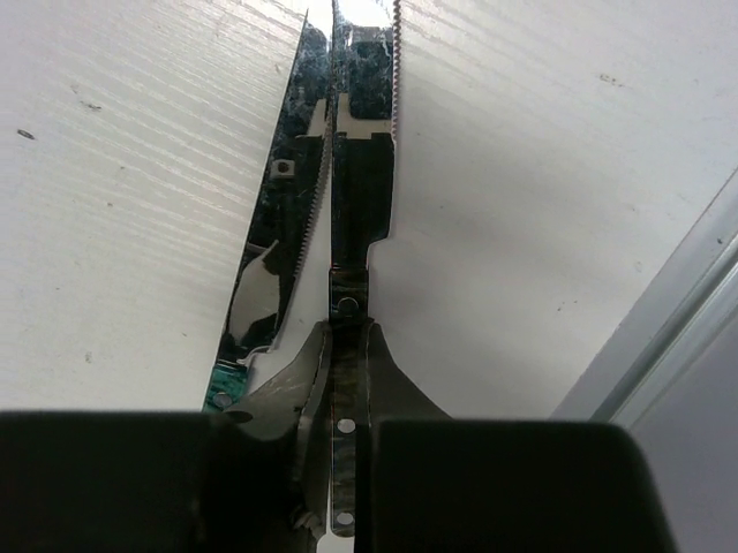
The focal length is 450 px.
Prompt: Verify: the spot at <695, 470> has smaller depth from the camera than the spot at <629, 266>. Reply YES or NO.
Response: NO

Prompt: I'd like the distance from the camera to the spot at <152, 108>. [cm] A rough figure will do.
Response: 12 cm

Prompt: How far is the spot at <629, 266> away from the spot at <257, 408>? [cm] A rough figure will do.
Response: 13 cm

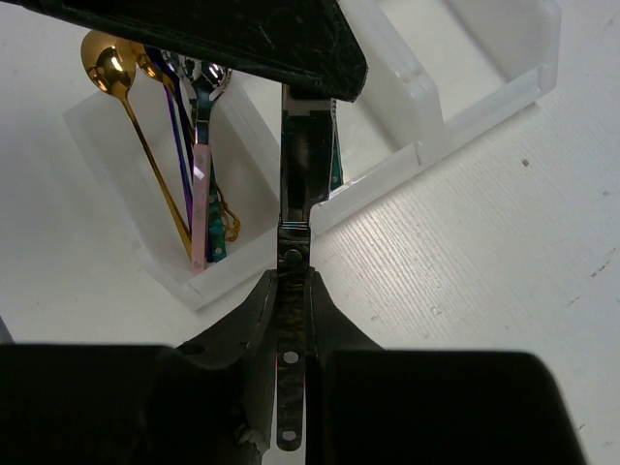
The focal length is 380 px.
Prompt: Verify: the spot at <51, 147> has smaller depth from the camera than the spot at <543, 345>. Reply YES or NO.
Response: NO

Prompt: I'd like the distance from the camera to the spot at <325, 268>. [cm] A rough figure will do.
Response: 34 cm

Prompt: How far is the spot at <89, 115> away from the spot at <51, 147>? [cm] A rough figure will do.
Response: 12 cm

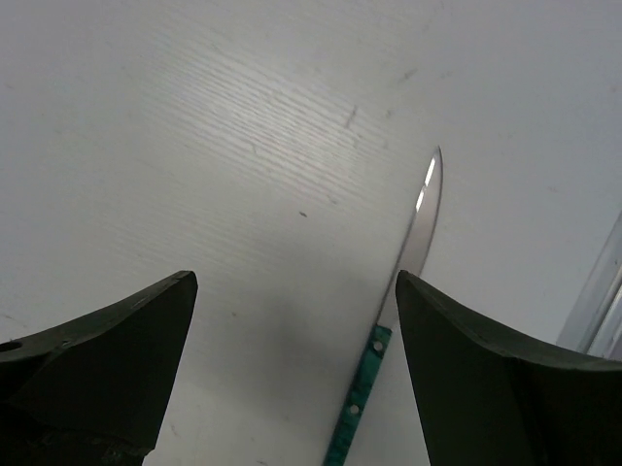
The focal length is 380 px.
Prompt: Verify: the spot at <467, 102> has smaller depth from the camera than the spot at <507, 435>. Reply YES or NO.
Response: NO

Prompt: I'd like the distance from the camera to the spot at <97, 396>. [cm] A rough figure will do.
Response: 8 cm

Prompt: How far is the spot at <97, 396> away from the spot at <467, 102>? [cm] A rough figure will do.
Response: 25 cm

